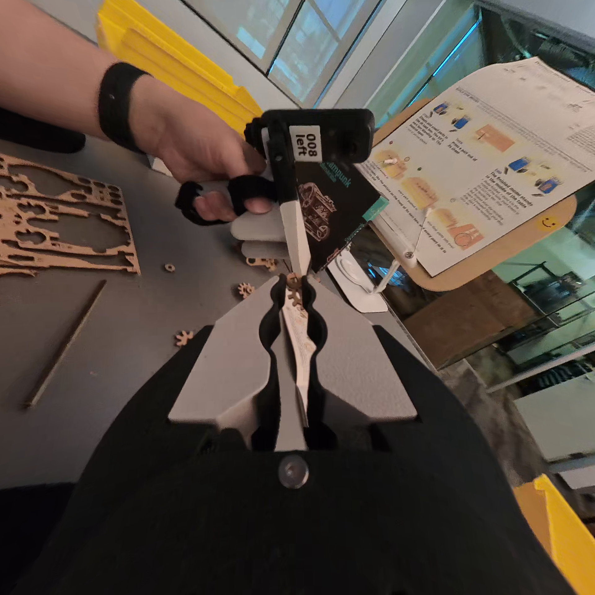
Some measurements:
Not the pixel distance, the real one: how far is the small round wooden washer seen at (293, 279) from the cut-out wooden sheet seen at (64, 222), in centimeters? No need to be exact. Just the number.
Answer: 22
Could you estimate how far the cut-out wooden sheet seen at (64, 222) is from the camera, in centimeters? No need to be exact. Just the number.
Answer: 22
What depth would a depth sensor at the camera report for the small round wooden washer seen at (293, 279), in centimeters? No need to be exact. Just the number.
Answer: 15
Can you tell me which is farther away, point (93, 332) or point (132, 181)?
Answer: point (132, 181)
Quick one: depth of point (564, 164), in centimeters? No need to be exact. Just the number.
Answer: 35
